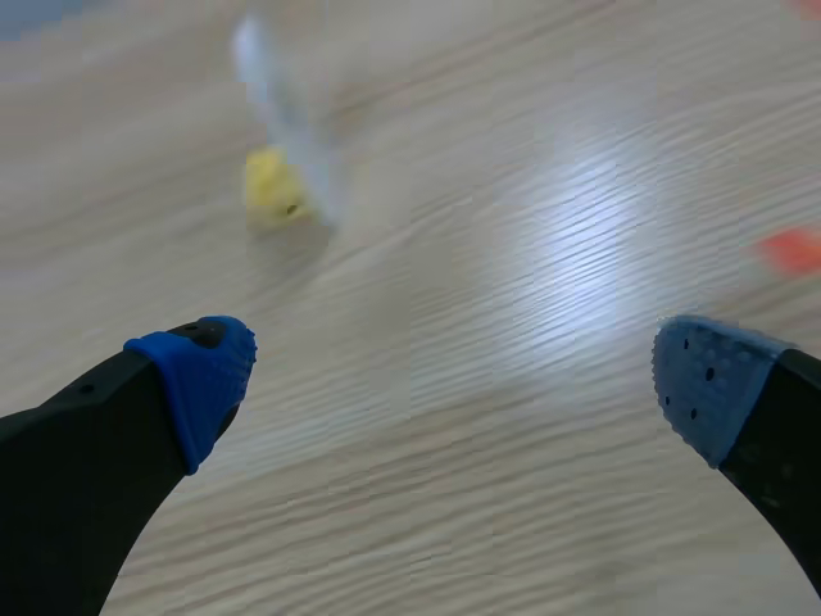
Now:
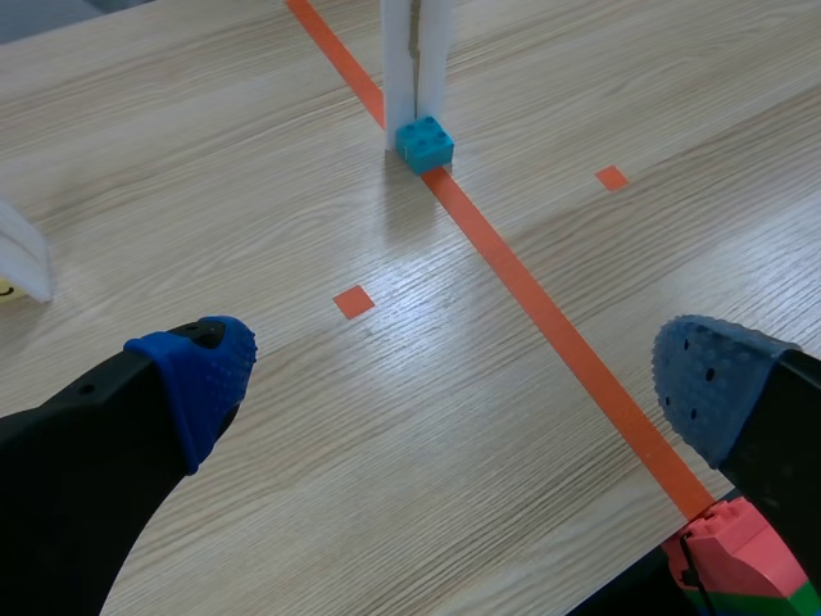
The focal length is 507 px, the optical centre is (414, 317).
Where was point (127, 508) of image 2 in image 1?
on the gripper
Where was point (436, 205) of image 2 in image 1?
out of view
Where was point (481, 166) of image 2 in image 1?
out of view
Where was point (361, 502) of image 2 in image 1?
out of view
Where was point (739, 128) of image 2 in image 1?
out of view
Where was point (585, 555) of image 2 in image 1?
out of view
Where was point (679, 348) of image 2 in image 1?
on the gripper
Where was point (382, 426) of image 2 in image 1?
out of view
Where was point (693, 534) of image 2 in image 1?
out of view
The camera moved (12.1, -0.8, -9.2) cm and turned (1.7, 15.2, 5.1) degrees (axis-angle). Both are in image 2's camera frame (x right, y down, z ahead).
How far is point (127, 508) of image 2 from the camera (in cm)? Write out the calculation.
Match in image 1: it moves with the camera, so can't triangulate
Depth by eye ≈ 7.8 cm
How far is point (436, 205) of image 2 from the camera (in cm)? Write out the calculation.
Match in image 1: out of view, so can't triangulate
Depth by eye ≈ 35.4 cm
